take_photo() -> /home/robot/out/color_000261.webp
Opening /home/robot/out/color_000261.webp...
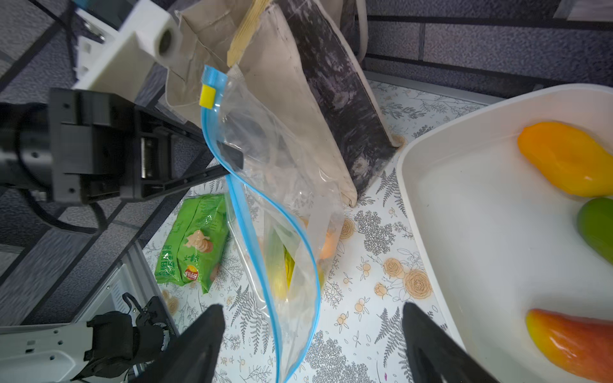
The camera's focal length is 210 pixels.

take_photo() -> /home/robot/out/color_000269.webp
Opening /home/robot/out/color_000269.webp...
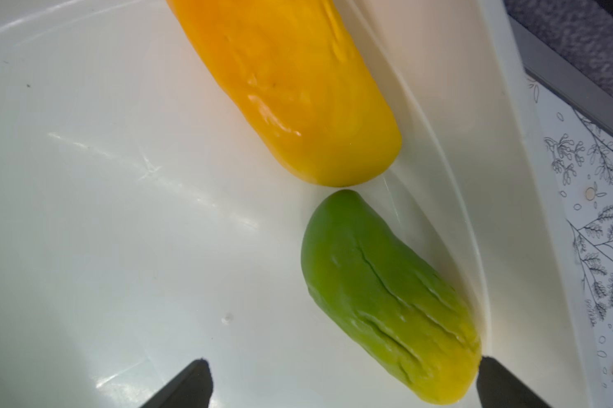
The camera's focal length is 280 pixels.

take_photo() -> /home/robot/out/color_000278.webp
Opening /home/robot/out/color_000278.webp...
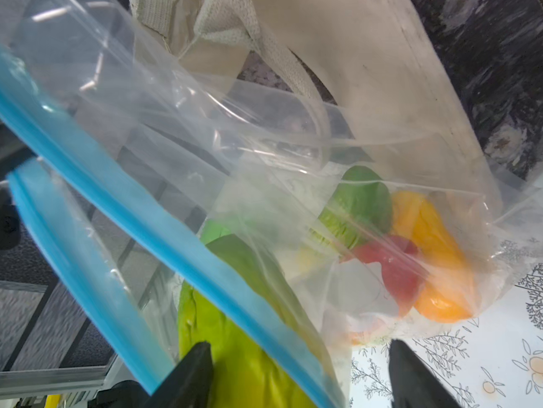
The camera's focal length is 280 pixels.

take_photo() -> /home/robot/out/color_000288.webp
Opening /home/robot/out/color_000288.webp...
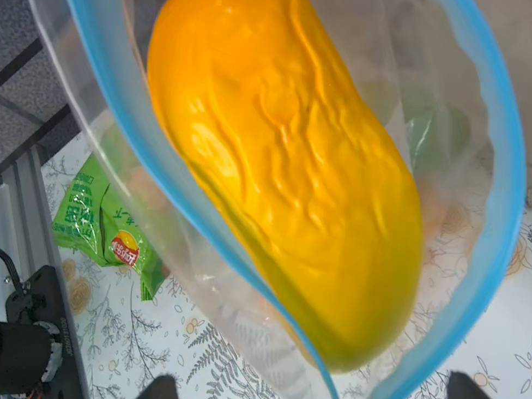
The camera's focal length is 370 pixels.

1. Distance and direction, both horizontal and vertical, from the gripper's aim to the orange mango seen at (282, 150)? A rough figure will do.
left by 0 inches, then up by 2 inches
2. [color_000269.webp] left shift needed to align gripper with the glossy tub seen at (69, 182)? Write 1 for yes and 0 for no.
1
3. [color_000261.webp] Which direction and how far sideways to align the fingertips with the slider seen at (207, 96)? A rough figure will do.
left by 3 inches
